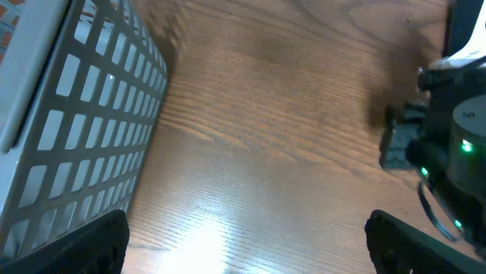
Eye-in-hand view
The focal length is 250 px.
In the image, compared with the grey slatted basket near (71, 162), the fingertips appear lower.
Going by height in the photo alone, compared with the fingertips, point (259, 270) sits lower.
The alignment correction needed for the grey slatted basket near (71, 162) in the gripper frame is 132 mm left and 27 mm down.
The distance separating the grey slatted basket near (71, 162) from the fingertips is 161 mm.
